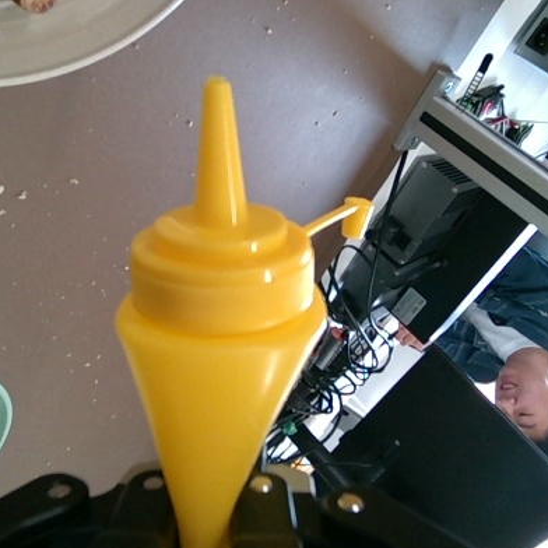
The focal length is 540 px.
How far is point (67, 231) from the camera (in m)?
0.300
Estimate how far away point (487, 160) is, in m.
0.468
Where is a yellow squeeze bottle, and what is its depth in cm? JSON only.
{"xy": [220, 318], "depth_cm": 9.6}
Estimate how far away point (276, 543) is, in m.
0.091
